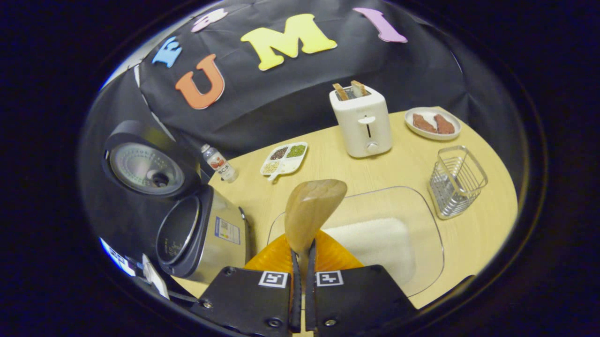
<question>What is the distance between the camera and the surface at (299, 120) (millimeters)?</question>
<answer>approximately 661 millimeters</answer>
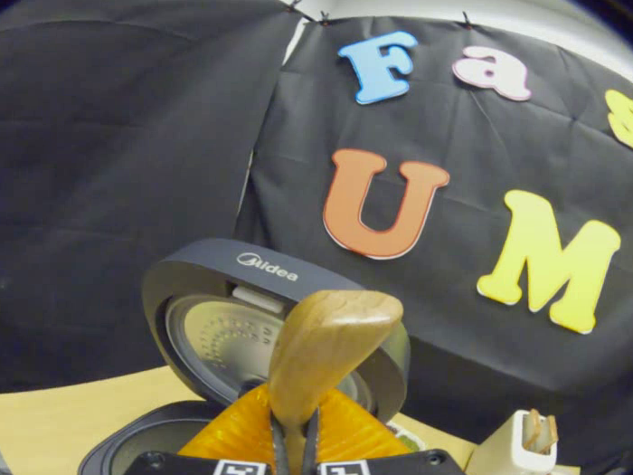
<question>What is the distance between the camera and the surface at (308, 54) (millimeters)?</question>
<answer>approximately 840 millimeters</answer>
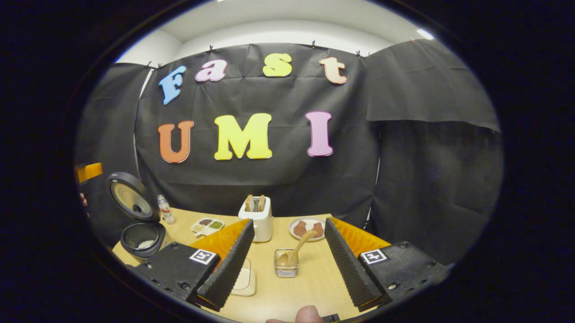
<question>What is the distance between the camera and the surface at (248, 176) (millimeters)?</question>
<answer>approximately 865 millimeters</answer>
